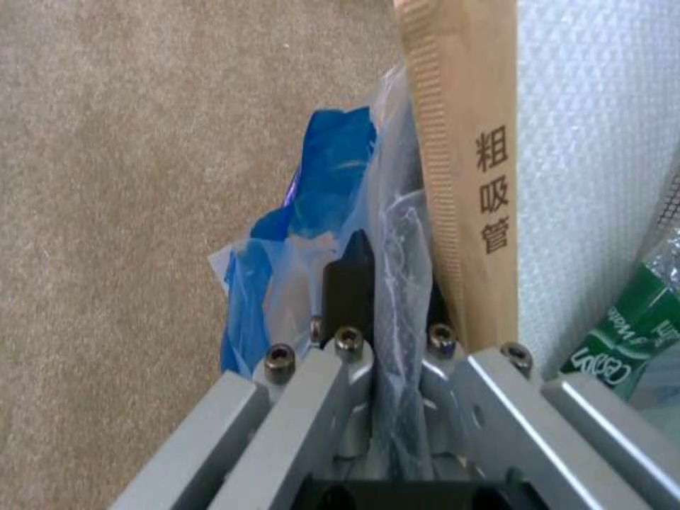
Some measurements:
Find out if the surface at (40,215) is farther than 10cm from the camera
Yes.
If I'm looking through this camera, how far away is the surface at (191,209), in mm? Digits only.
386
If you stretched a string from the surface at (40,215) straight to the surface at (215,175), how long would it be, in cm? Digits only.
17.4
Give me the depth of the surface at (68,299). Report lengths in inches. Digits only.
12.9
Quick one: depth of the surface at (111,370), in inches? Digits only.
12.5
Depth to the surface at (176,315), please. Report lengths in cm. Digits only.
34.7
